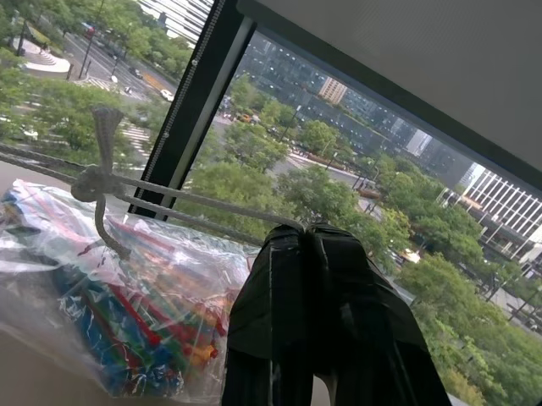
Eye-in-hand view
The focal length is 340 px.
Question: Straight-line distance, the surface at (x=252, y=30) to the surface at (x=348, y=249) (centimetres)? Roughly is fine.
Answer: 63

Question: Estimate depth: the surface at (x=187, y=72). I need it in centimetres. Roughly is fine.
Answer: 64

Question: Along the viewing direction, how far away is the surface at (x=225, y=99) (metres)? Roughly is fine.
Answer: 0.71

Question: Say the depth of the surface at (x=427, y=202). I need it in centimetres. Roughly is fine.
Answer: 74

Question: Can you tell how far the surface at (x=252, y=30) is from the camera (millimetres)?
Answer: 608

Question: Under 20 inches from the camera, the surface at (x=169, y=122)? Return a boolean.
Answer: false

